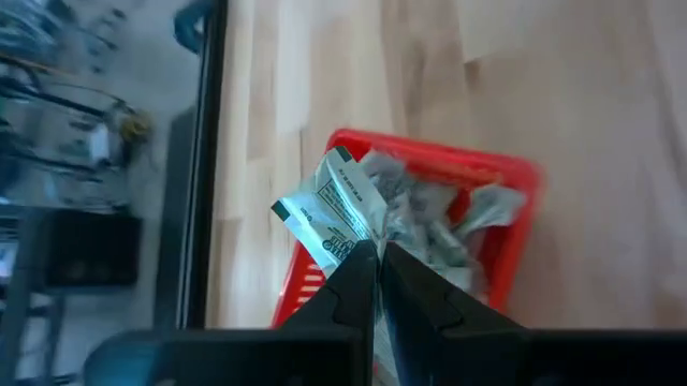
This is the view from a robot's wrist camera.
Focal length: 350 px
Checking: how far is the point at (70, 317) from my camera right now? Measure in cm.
277 cm
Checking: how far is the point at (49, 69) from my camera right now? Measure in cm.
305 cm
Checking: how far is the point at (117, 173) from my camera right now? Measure in cm.
268 cm
